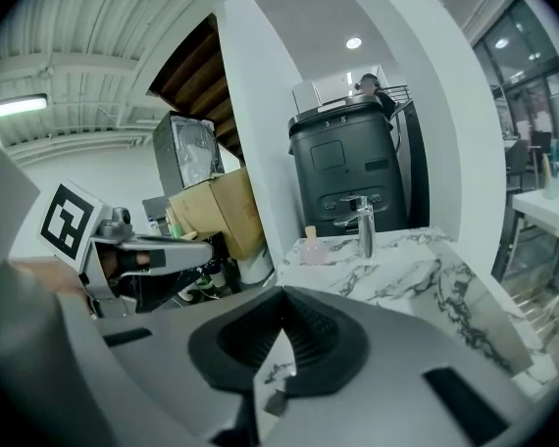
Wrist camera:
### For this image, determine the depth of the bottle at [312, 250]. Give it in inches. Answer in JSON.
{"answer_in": 16.5}

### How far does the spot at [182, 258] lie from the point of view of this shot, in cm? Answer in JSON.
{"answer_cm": 13.9}

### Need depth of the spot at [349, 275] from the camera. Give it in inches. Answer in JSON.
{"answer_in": 14.5}

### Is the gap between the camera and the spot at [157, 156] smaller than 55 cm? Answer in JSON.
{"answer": false}

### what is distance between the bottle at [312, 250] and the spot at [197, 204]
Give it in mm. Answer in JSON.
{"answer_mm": 619}

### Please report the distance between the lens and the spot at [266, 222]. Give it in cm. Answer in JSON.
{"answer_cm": 82.6}

